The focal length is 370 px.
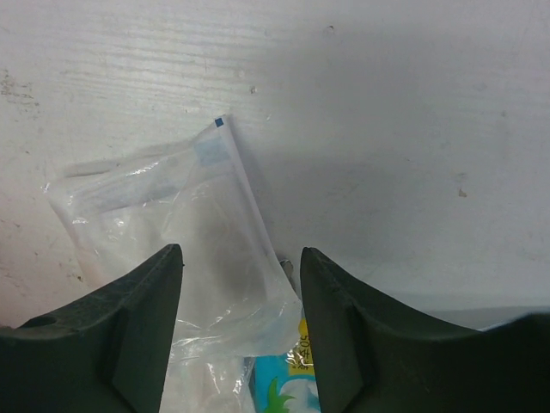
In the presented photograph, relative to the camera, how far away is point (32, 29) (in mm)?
151

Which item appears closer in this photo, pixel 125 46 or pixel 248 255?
pixel 125 46

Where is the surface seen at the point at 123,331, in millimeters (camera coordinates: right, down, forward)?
(-31, 25, 73)

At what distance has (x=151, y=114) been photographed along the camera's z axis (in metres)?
0.162

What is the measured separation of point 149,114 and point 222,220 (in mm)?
58

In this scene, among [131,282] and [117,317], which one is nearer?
[117,317]

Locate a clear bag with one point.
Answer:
(212,224)

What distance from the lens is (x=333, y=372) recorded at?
0.092 metres

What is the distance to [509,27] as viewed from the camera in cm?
15.3

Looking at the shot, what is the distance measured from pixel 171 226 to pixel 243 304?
0.052 metres

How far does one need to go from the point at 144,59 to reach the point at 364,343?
0.142 metres

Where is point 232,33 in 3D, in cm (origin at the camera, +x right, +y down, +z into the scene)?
(-1.8, -7.2, 15.3)

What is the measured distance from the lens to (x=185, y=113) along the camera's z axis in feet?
0.532

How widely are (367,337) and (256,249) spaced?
0.112 meters

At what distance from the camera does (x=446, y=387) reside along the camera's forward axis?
0.049 meters

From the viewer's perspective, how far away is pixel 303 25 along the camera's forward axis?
0.152 meters

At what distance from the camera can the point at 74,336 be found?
0.177 ft

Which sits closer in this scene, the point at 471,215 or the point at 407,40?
the point at 407,40
